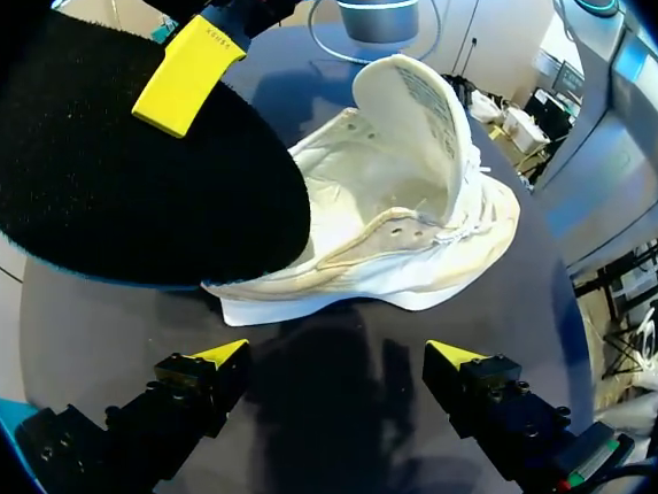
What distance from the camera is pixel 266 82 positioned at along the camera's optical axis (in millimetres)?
361

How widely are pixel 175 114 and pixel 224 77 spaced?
1.600 feet

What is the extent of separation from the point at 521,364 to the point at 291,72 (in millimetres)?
568

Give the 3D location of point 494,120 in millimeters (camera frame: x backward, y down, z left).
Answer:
(-1619, -1183, -1498)

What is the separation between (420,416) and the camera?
15.2cm

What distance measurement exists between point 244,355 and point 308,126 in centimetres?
28.6

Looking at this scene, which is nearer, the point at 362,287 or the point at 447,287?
the point at 362,287

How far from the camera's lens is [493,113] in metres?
1.528

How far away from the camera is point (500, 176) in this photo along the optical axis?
0.271 meters

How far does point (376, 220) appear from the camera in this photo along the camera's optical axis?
3.80 inches

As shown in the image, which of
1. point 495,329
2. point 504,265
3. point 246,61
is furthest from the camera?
point 246,61

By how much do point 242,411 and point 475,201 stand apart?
23.1 centimetres

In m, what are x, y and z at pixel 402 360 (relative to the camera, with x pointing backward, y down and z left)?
(-0.174, 0.091, -0.059)

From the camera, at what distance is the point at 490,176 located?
0.269 meters

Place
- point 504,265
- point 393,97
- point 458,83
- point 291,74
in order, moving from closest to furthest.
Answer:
point 393,97 → point 504,265 → point 291,74 → point 458,83

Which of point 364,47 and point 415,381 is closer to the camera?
point 415,381

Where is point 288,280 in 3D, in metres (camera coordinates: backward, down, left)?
(-0.115, 0.016, 0.019)

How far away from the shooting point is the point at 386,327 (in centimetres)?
18.6

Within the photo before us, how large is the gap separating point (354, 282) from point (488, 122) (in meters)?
2.377

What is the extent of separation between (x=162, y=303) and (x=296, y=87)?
0.374 m

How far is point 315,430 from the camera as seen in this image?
0.148m

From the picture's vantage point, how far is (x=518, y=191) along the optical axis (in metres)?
0.262

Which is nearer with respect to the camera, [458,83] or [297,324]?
[297,324]
